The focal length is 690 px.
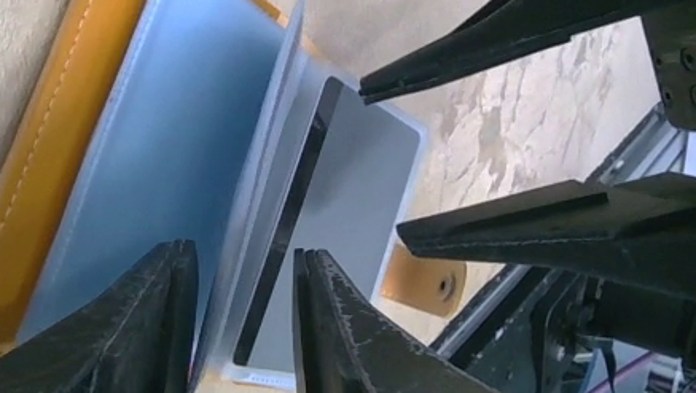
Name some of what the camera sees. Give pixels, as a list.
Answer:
- sleeve page (273, 134)

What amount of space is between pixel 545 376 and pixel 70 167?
40.4 centimetres

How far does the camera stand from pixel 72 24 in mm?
136

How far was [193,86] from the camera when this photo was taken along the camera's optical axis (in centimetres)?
15.8

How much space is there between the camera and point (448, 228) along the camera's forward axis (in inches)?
7.34

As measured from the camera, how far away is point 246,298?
0.610ft

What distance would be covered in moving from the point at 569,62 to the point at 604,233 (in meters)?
0.279

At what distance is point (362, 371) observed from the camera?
0.268 ft

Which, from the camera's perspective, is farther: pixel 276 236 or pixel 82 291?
pixel 276 236

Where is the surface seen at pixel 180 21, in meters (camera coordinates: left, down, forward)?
(0.038, -0.040, 0.151)

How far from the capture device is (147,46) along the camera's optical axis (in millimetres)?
145

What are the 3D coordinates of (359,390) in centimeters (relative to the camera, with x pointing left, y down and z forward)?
(-0.1, 2.0, 7.4)

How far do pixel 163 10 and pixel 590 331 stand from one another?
0.417m

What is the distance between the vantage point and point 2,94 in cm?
13.1

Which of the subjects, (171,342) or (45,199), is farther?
(45,199)

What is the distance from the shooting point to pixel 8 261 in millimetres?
134

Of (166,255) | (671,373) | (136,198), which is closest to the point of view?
(166,255)
